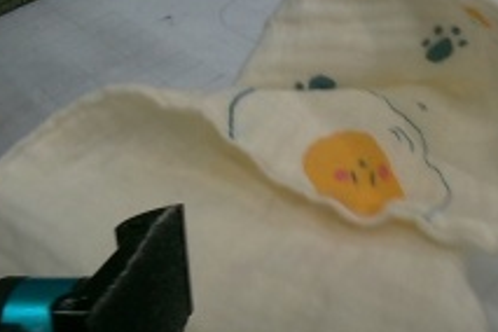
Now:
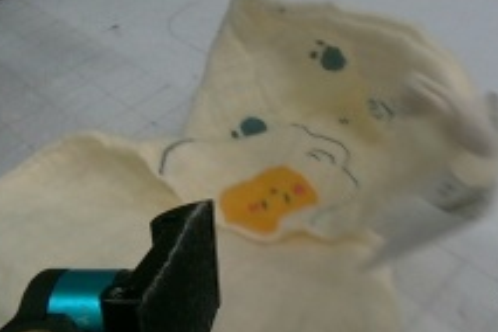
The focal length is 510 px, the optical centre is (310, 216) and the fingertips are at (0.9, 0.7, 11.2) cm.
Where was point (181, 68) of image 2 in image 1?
[233, 58]
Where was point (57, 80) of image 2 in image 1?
[114, 69]
